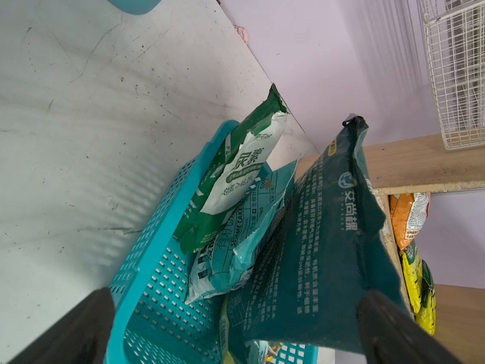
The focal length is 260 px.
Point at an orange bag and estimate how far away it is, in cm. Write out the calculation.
Pixel: (409, 205)
Edge pixels: (392, 223), (424, 220)
Apparent size = √((424 − 392)² + (223 − 220)²) = 32 px
Actual size ≈ 5.7 cm
Depth = focal length × actual size / apparent size = 260 × 5.7 / 32 = 46.3 cm
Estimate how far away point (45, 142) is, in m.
0.25
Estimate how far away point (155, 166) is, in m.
0.35
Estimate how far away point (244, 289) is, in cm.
29.0
